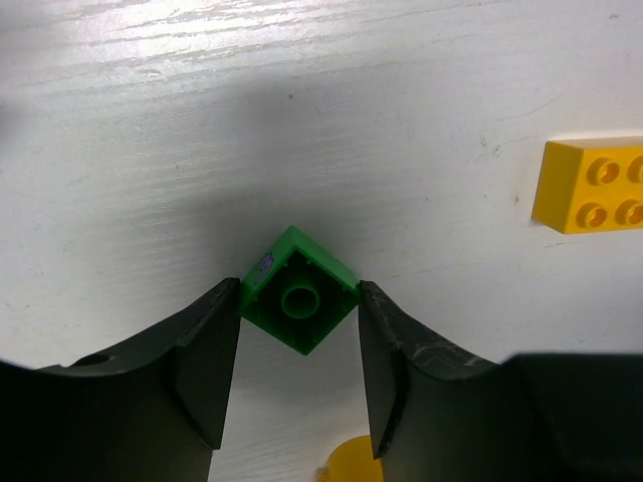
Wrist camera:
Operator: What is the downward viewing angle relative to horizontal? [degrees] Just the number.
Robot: 66
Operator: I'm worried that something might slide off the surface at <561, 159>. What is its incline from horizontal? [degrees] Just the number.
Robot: 87
